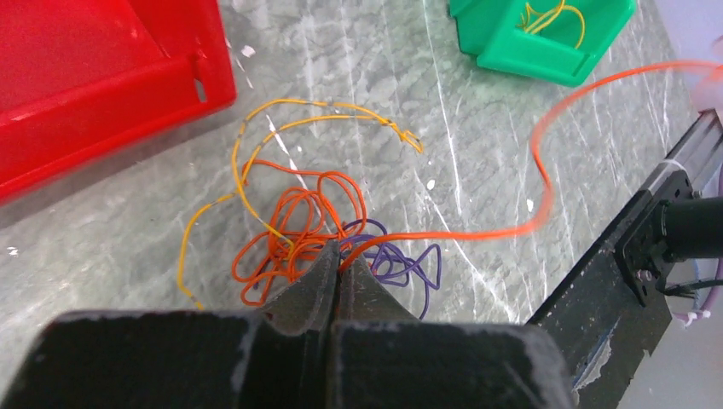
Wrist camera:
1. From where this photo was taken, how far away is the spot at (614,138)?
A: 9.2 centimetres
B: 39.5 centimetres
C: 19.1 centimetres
B
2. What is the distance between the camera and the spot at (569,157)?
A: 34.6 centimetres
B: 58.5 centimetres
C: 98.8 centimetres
A
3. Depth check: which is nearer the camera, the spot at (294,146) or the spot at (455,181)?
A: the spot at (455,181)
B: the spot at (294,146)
B
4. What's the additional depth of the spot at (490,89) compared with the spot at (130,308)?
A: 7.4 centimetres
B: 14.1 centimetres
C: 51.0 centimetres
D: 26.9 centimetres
B
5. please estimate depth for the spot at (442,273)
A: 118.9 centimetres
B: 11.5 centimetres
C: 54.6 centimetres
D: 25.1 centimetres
D
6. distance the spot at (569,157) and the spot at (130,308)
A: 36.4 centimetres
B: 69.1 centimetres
A
